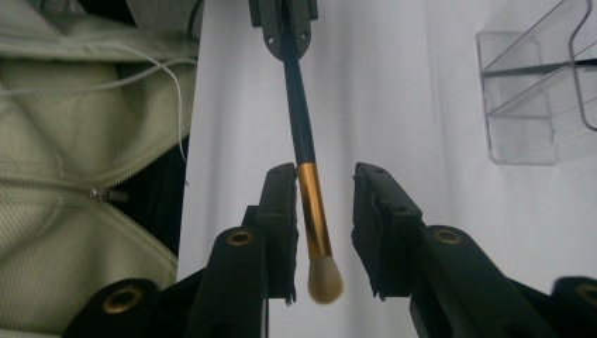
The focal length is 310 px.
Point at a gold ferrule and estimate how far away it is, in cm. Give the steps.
Position in the image: (317, 237)
Endpoints: (304, 163), (320, 256)
Apparent size = sqrt((320 - 304)^2 + (256 - 163)^2) = 94 px
Real size: about 3.1 cm
Depth = focal length * real size / apparent size = 310 * 3.1 / 94 = 10.2 cm
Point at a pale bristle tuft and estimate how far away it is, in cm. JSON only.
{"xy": [325, 288], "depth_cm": 8.9}
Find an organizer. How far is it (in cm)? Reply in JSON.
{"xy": [538, 38], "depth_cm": 20.8}
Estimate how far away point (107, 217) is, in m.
0.24
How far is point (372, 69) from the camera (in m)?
0.27
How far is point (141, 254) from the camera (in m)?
0.26
